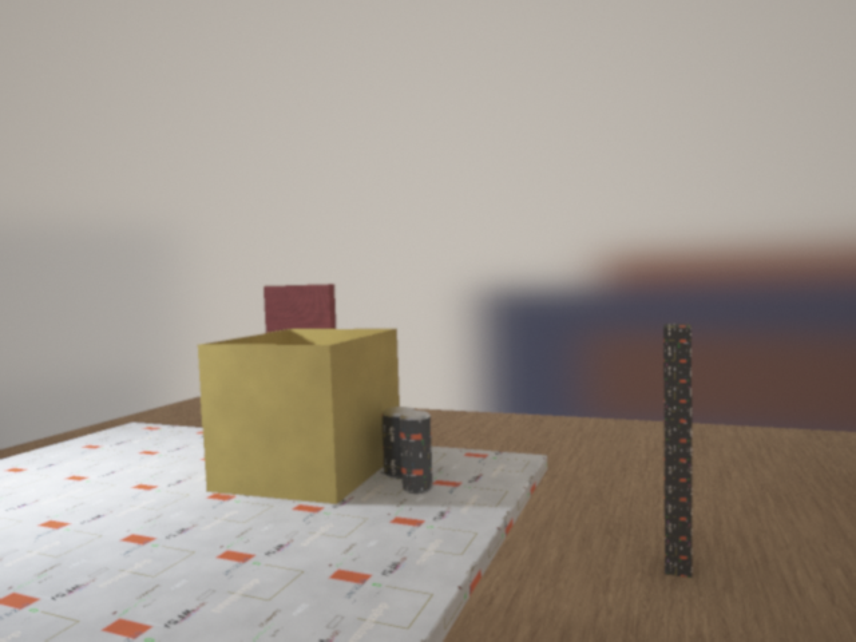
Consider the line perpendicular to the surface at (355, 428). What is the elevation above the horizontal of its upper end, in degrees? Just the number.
0

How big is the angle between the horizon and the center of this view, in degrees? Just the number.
4

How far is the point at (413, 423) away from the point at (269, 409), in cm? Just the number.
25

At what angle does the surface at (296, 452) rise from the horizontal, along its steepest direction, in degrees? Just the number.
90

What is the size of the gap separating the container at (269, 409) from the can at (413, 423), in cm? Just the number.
8

